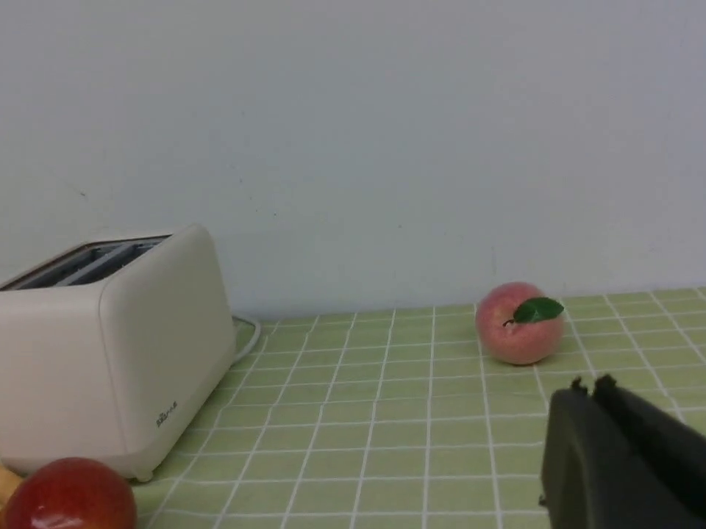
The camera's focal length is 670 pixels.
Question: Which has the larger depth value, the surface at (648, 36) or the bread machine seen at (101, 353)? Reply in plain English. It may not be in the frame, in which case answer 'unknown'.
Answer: Looking at the surface at (648, 36) and the bread machine seen at (101, 353), the one further back is the surface at (648, 36).

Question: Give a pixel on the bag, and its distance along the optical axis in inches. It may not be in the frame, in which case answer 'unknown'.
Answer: unknown

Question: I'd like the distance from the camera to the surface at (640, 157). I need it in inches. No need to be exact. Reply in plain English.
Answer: The distance between the lens and the surface at (640, 157) is 30 inches.

